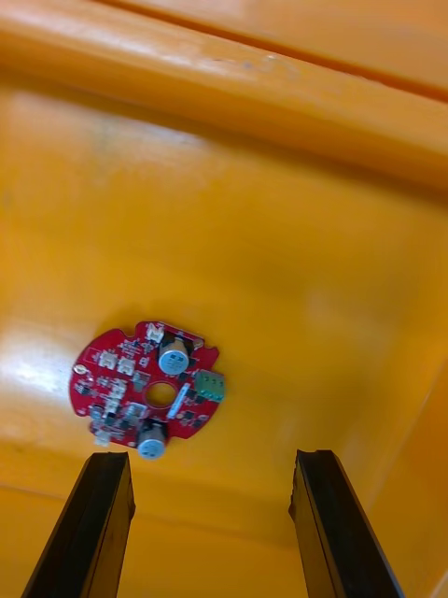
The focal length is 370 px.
How far away does the round red circuit board sit from the point where this was shot?
A: 0.22 m B: 0.10 m C: 0.05 m
Answer: A: 0.22 m
Grasp planning: width of the round red circuit board?
A: 0.25 m B: 0.09 m C: 0.41 m D: 0.15 m
Answer: B: 0.09 m
